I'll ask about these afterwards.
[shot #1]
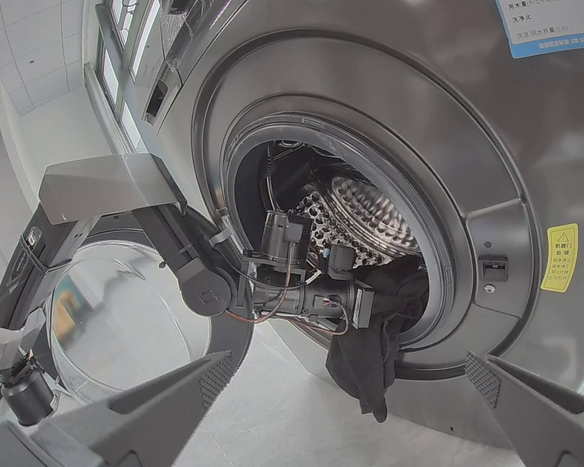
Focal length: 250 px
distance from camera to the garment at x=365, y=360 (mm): 276
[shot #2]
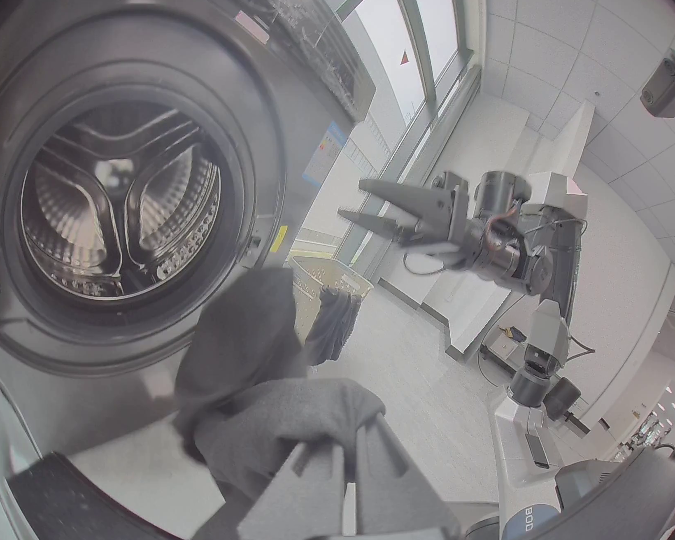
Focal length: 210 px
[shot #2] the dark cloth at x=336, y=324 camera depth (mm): 697
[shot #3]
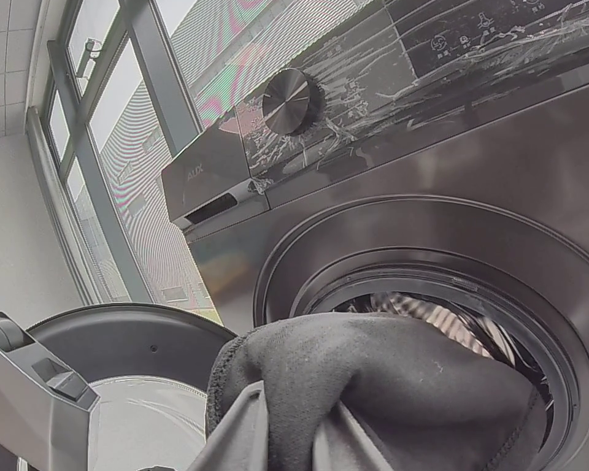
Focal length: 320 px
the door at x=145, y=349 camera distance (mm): 343
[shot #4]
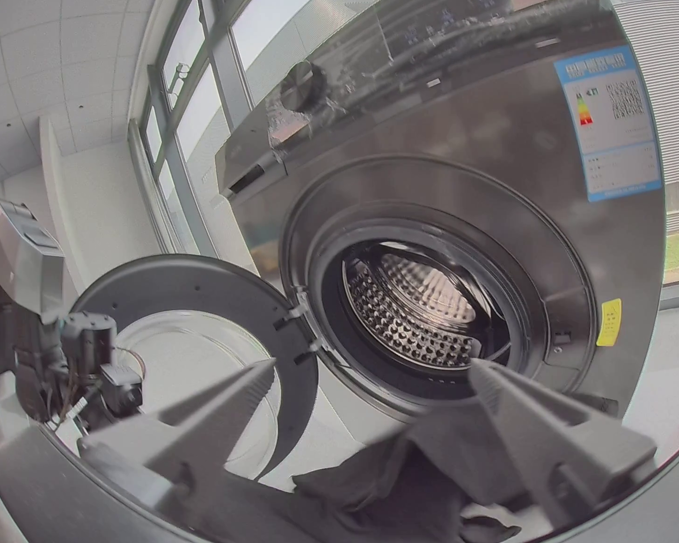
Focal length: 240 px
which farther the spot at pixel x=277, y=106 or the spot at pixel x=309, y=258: spot at pixel x=309, y=258
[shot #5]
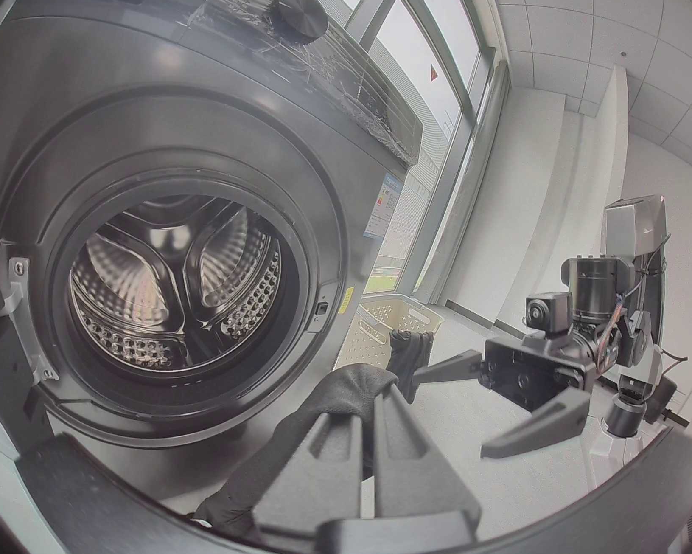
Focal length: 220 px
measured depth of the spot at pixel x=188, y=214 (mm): 386
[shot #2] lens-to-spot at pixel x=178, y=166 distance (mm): 416
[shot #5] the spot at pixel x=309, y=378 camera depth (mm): 432
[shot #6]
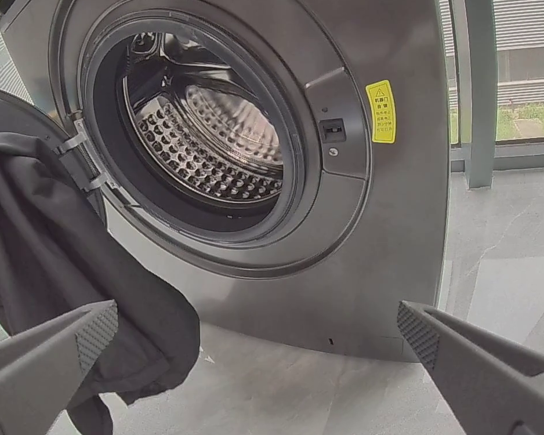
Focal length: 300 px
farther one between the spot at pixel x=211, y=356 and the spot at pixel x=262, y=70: spot at pixel x=211, y=356
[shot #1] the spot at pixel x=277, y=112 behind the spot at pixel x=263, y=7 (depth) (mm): 66
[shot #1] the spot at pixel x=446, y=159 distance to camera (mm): 132
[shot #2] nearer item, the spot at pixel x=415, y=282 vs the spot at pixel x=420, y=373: spot at pixel x=420, y=373
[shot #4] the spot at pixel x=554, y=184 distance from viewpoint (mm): 135
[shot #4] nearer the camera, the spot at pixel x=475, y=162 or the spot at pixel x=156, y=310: spot at pixel x=475, y=162
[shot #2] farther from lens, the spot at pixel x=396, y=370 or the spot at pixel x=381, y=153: spot at pixel x=381, y=153
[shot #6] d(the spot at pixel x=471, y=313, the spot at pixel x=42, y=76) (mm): 865
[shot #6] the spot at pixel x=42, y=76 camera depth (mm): 347
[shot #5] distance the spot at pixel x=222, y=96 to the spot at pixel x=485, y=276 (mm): 2421
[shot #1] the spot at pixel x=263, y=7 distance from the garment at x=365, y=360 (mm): 365
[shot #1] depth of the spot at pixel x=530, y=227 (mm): 107
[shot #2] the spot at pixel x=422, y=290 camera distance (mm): 2305
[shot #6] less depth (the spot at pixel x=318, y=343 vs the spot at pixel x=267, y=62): spot at pixel x=267, y=62
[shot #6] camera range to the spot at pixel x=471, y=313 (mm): 541
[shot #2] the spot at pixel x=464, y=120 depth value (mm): 1921
